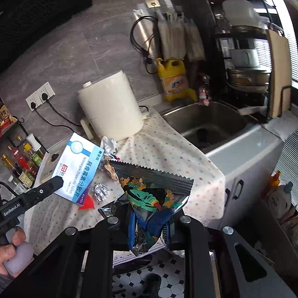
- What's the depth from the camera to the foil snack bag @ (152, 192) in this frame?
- Approximately 9 centimetres.
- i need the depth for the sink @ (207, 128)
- It's roughly 67 centimetres from the lens.
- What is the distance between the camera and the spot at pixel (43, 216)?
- The depth is 37 centimetres.
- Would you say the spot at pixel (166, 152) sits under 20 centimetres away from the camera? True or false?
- false
